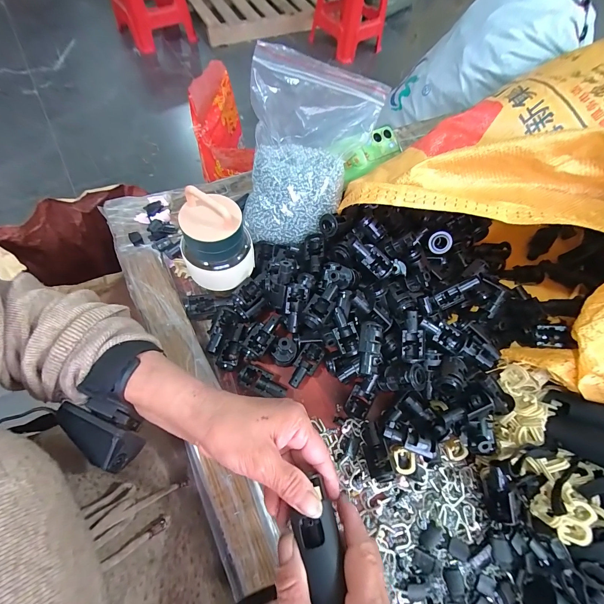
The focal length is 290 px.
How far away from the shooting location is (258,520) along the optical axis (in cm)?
26.1

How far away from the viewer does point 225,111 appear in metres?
0.66

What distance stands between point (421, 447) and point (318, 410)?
0.11 m

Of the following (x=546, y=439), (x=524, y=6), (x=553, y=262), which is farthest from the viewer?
(x=524, y=6)

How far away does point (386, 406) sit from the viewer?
33.3 cm

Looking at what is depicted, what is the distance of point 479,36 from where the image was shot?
700 mm

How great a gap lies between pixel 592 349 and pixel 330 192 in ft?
1.00

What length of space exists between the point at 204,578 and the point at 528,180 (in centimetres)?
49.8

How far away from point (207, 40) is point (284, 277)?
262.4 cm

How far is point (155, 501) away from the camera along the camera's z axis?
0.832 ft

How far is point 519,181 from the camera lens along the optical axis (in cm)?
31.9

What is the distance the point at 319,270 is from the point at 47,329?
0.828 ft

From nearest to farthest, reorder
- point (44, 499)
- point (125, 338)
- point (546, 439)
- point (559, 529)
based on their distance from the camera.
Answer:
point (44, 499) → point (125, 338) → point (559, 529) → point (546, 439)

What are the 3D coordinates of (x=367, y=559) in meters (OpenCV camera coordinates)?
(0.040, 0.159, 0.179)

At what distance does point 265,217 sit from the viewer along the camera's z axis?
35.8cm

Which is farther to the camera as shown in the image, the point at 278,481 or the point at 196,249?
the point at 196,249

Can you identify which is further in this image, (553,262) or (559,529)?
(553,262)

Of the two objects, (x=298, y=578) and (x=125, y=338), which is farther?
(x=125, y=338)

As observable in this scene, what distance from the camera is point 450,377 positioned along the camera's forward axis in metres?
0.29

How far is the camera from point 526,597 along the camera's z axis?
0.845 ft

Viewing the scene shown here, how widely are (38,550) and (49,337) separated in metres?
0.14

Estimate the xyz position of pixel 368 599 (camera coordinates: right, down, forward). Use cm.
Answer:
(3.7, 16.9, 16.5)

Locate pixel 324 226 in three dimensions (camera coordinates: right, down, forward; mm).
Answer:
(27, -91, 354)
